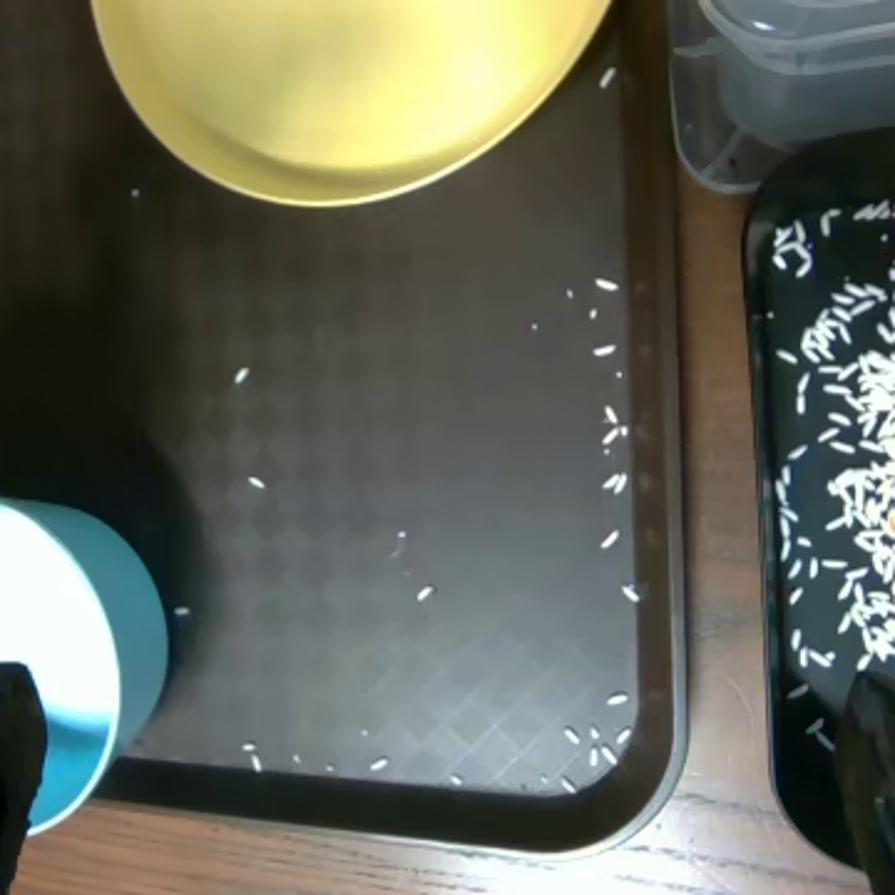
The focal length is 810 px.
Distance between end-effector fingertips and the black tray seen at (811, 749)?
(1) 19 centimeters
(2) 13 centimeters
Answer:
(1)
